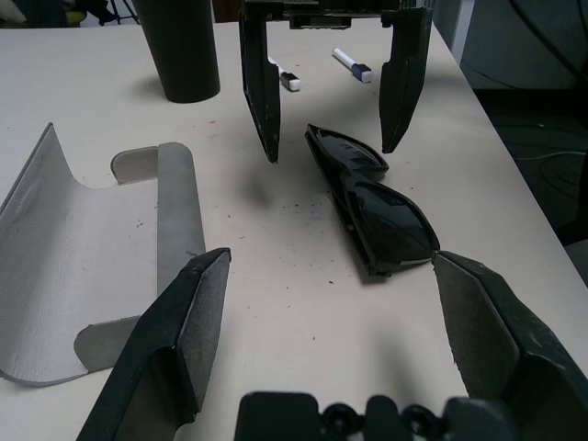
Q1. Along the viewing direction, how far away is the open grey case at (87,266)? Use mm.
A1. 202 mm.

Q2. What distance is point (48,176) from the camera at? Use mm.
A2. 206 mm.

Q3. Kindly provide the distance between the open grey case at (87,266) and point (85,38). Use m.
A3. 0.622 m.

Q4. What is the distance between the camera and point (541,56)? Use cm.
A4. 187.7 cm.

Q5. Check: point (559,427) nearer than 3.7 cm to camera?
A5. Nope.

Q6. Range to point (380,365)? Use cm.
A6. 14.9 cm.

